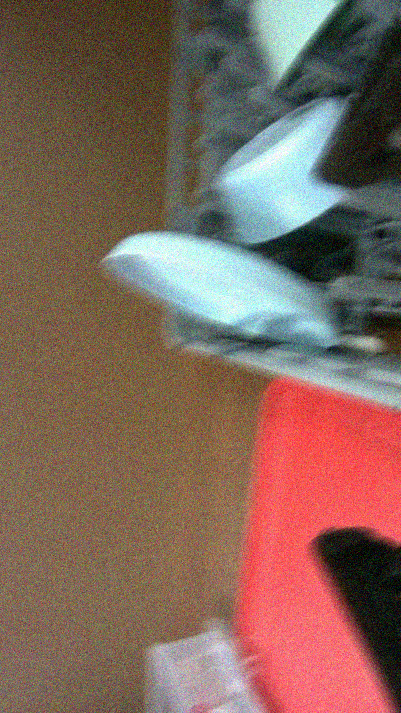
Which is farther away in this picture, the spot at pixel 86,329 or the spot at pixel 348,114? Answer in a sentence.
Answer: That's the spot at pixel 86,329.
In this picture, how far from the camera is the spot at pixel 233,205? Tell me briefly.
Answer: About 26.9 cm.
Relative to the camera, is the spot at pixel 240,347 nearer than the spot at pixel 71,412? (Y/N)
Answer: Y.
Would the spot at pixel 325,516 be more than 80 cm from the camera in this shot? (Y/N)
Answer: N.
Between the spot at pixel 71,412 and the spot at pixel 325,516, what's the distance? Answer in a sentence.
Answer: They're about 41.5 cm apart.
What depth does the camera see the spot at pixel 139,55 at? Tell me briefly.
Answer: Roughly 53.9 cm.
